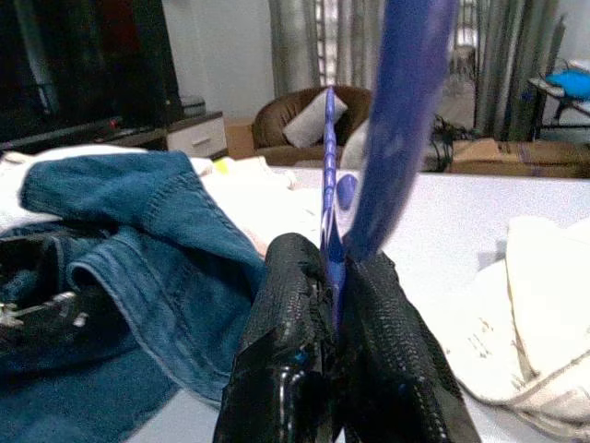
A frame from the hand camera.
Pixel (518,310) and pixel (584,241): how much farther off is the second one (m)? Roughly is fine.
Around 0.08 m

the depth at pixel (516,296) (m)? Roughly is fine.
Around 0.29 m

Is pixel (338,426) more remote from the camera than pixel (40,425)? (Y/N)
N

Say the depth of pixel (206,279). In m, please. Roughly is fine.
Around 0.26 m

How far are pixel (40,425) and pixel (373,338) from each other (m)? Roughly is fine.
Around 0.26 m

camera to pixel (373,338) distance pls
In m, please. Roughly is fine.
Around 0.06 m

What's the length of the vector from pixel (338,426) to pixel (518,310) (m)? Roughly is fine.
Around 0.26 m

